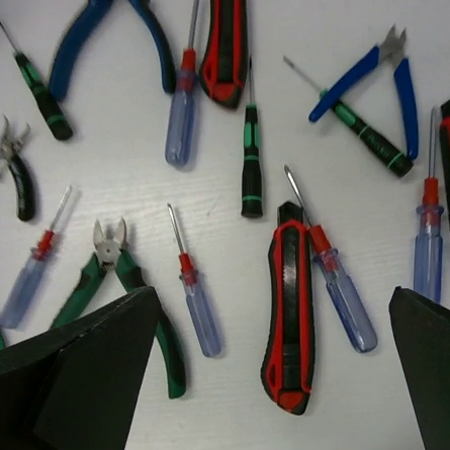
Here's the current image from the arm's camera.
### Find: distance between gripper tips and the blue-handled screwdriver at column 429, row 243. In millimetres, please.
About 192 millimetres

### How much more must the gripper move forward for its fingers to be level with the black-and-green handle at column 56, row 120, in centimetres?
About 21.6 centimetres

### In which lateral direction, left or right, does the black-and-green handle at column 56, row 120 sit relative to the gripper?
Left

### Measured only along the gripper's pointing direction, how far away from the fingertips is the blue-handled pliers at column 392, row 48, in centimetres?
About 25.8 centimetres

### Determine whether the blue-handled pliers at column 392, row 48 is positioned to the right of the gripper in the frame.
Yep

